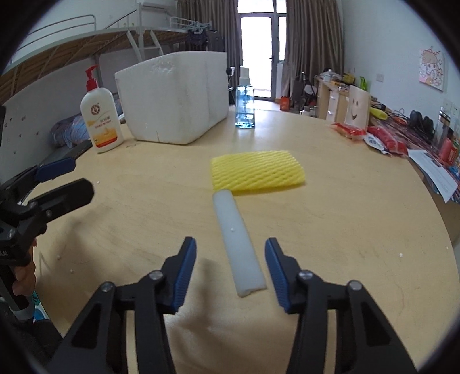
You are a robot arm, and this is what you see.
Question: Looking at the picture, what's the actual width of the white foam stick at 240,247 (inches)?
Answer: 0.9 in

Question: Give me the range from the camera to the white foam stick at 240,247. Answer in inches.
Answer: 5.2 in

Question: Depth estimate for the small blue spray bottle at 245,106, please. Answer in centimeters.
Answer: 30.5 cm

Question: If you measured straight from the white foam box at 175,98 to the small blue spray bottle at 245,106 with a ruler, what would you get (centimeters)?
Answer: 13.9 cm

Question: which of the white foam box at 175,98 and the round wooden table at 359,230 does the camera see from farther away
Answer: the white foam box

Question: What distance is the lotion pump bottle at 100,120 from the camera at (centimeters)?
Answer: 26.4 cm

